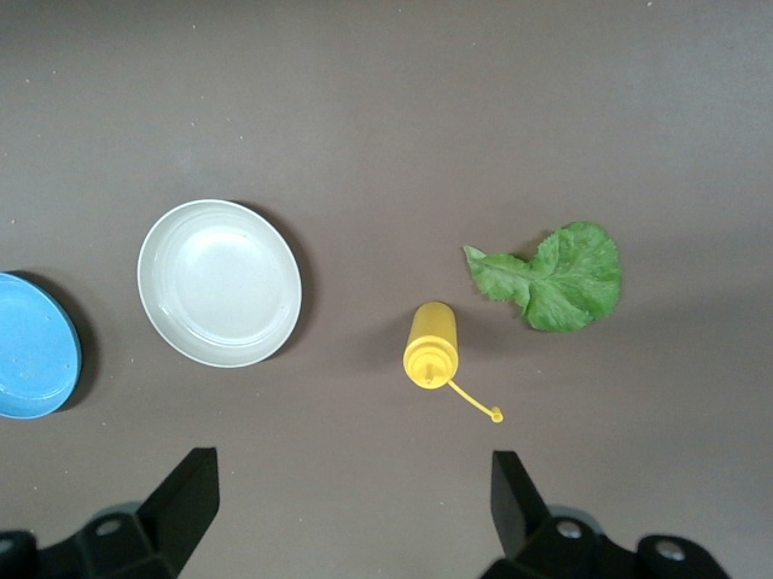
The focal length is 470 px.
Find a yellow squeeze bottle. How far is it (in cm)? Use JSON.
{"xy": [430, 358], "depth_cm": 39.1}
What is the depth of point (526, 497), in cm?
11.9
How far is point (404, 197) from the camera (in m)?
0.509
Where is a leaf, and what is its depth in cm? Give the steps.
Pixel: (568, 288)
Endpoints: (487, 295), (619, 266)
Apparent span = sqrt((619 - 487)^2 + (295 - 266)^2) = 135 px
True span ≈ 14.1 cm
Depth = focal length * true span / apparent span = 470 * 14.1 / 135 = 49.1 cm
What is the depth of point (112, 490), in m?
0.650
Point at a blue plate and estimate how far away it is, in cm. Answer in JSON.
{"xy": [39, 338], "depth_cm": 59.0}
